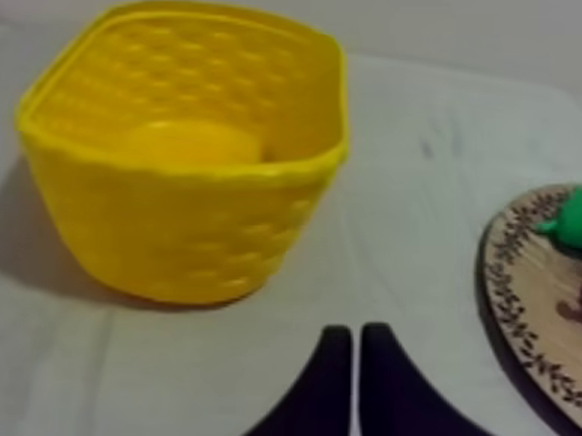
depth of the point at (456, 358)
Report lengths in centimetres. approx. 35.5 centimetres
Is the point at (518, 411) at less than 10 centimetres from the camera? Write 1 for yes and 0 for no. 0
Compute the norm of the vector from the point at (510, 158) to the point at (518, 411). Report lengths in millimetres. approx. 301 millimetres
